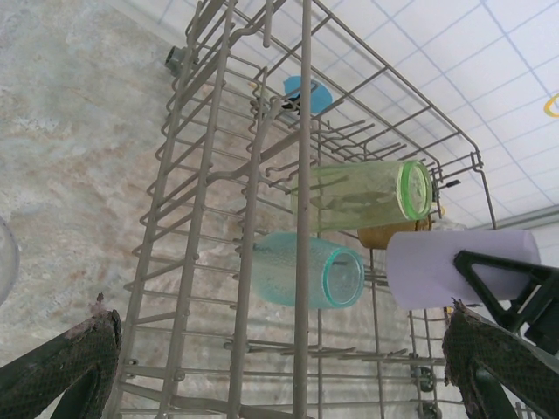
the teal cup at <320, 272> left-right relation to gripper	right
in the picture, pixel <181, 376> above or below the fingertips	below
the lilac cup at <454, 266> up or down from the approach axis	down
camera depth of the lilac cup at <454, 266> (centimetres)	32.7
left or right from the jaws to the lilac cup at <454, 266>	right
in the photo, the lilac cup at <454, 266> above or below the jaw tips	above
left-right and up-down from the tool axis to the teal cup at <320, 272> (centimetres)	right 3.3, down 10.8
